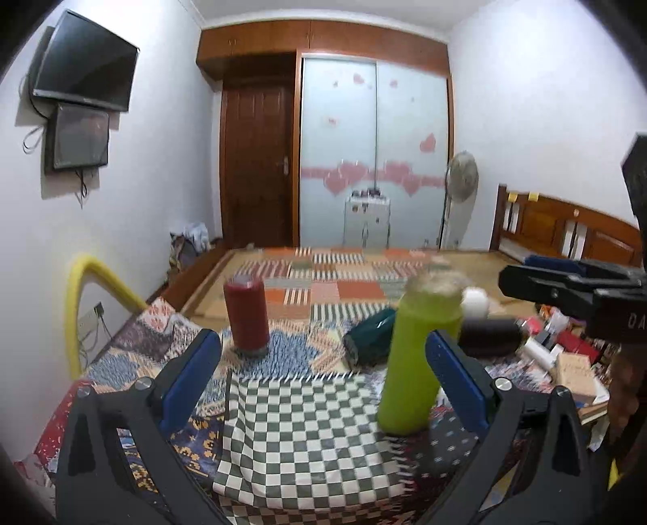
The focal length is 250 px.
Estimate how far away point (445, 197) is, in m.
2.127
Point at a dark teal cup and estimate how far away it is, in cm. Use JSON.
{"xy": [370, 337], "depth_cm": 33.6}
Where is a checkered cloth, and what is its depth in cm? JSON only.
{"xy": [303, 436], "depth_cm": 22.8}
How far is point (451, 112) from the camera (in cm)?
195.7
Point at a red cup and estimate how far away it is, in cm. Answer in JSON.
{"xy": [247, 317], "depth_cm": 33.6}
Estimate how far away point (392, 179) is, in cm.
220.5
